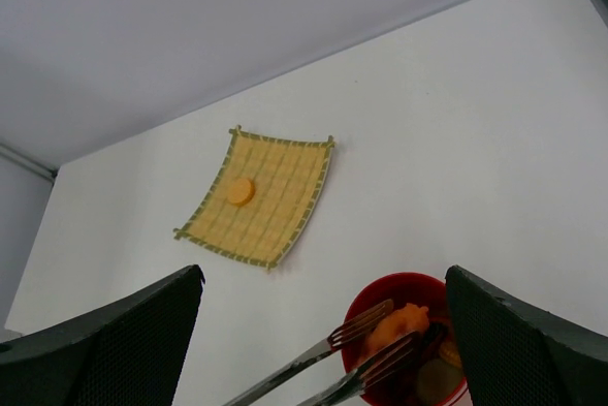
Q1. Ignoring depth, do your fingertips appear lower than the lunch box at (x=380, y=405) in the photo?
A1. no

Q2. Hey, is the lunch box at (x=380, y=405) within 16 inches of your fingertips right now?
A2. yes

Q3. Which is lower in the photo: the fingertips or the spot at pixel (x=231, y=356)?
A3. the spot at pixel (x=231, y=356)

